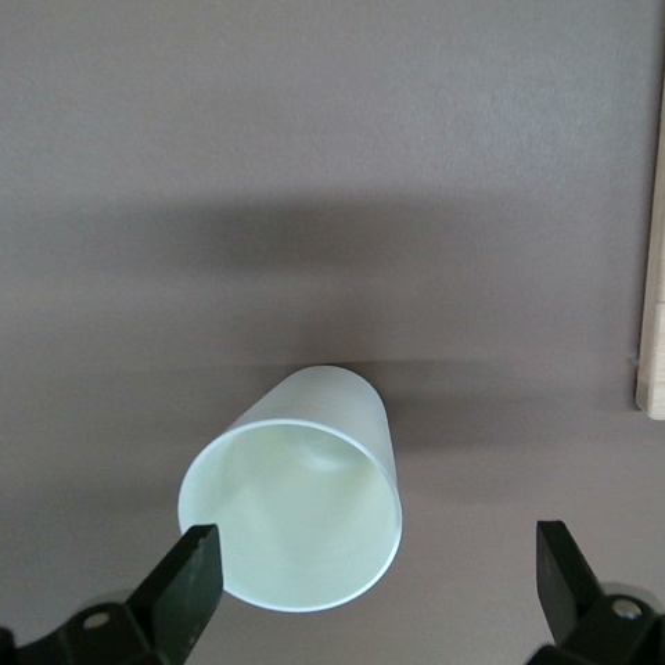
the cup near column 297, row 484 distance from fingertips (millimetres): 91
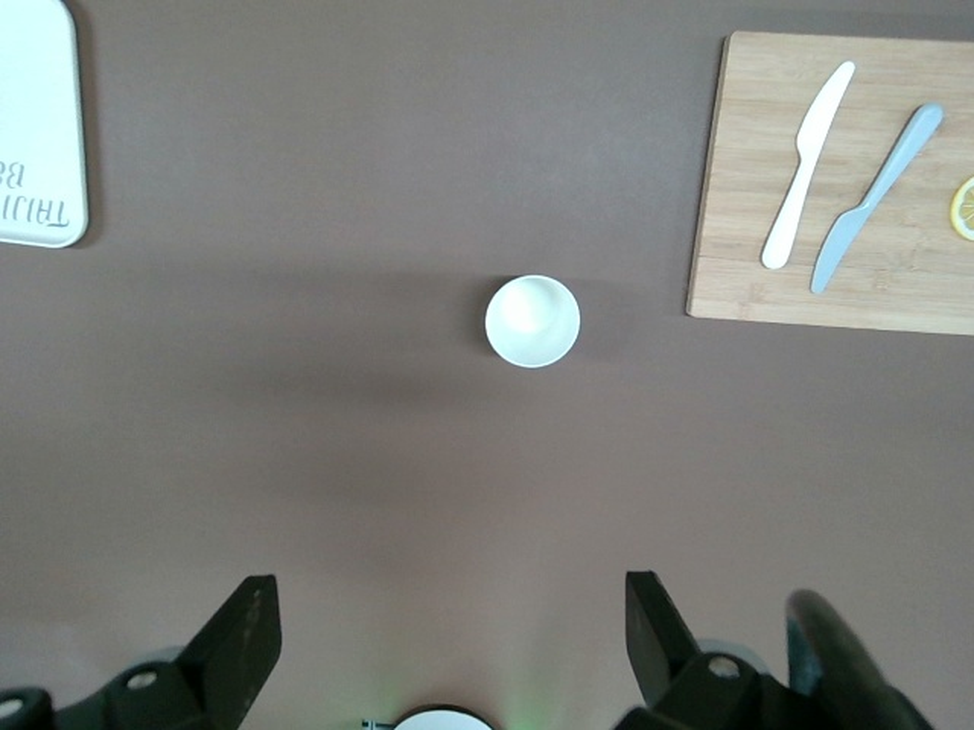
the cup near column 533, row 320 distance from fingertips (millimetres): 406
